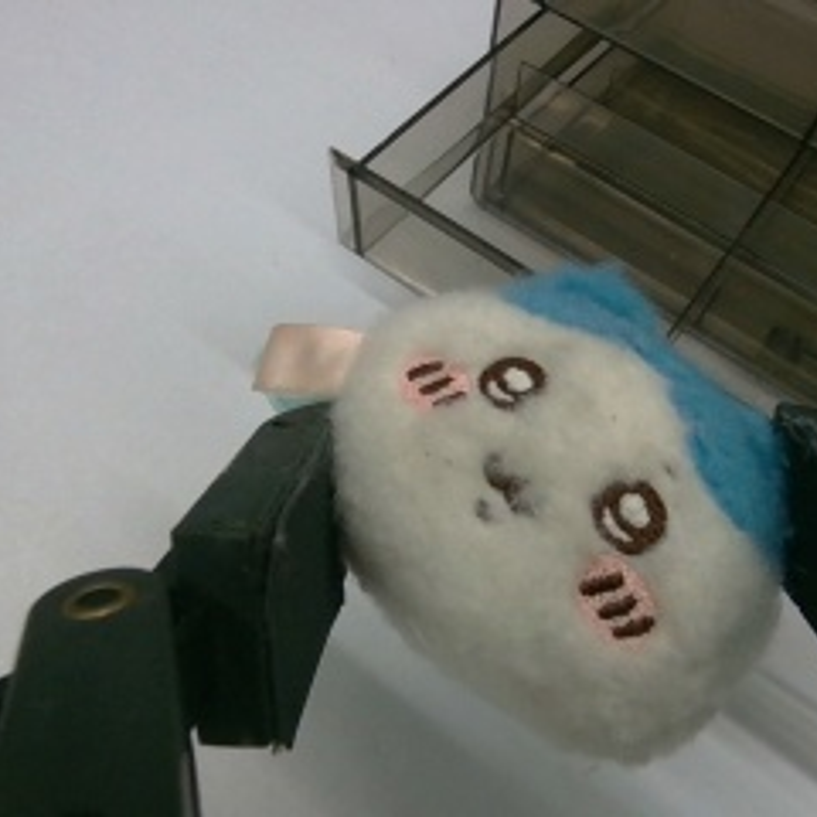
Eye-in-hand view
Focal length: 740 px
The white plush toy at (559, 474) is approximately 51mm in width.
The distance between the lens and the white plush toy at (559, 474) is 69mm.
